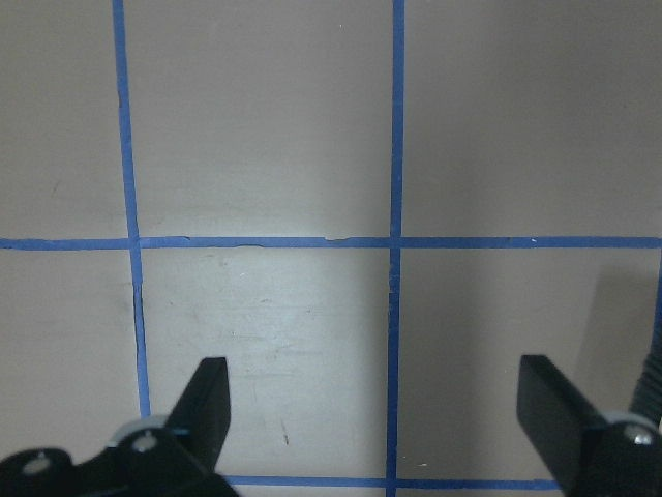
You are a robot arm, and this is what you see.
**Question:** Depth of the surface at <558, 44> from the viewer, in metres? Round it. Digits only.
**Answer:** 0.40

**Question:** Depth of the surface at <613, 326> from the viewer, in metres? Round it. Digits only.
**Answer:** 0.44

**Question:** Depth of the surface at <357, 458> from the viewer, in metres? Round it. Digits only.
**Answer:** 0.47

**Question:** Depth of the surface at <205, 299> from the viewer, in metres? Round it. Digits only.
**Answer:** 0.45

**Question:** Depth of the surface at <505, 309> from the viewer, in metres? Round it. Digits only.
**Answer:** 0.44

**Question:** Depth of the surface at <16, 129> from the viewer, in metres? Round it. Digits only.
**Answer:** 0.43

